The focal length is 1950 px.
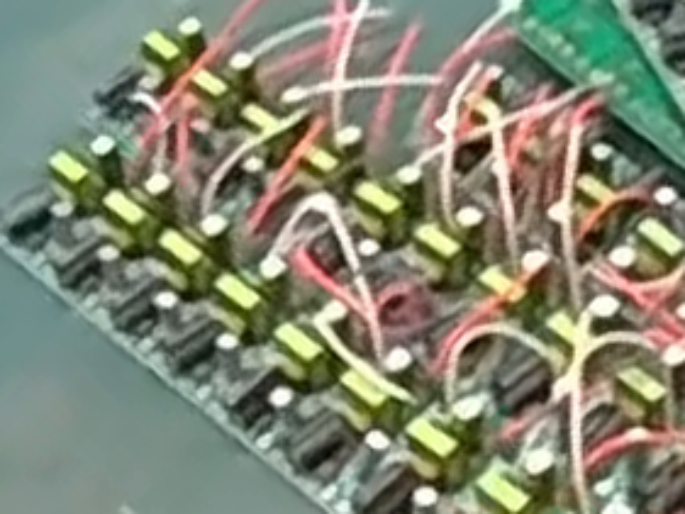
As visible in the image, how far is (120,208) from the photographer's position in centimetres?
46.6

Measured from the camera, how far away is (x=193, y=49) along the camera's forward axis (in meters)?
0.50

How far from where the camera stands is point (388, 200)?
17.98 inches

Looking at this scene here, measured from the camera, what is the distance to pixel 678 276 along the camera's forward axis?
43.1 cm

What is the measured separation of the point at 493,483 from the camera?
1.298 ft

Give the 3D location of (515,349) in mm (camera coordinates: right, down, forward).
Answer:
(38, 20, 424)

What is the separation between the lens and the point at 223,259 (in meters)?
0.46

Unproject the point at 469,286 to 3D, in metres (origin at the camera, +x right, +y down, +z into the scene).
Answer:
(0.028, 0.007, 0.435)

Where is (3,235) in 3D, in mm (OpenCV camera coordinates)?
(-81, -5, 473)

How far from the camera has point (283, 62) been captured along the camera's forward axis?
0.49 metres

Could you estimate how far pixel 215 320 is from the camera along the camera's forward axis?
438mm

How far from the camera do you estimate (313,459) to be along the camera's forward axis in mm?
417
